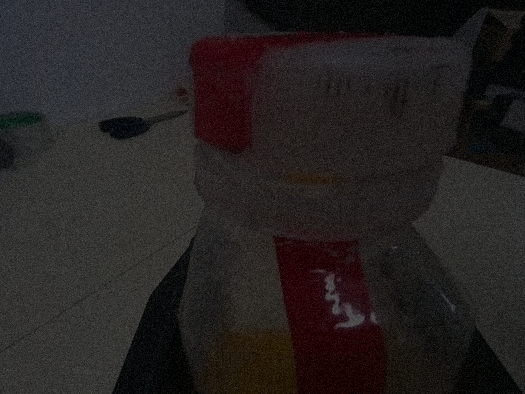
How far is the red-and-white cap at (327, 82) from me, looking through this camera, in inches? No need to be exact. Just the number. 2
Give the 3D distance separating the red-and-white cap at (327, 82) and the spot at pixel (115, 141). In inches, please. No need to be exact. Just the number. 23
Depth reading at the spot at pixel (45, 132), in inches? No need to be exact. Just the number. 20
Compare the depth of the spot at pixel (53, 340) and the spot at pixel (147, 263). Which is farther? spot at pixel (147, 263)
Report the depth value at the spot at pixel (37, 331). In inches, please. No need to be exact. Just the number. 10
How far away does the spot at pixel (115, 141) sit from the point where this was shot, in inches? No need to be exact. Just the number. 22
